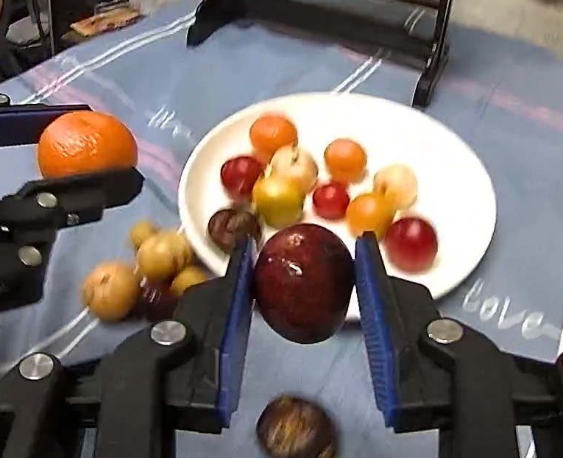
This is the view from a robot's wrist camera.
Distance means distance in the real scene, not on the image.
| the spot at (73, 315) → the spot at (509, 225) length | 35.5 centimetres |
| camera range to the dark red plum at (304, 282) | 11.0 centimetres |
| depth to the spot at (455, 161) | 38.3 centimetres |
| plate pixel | (461, 166) |
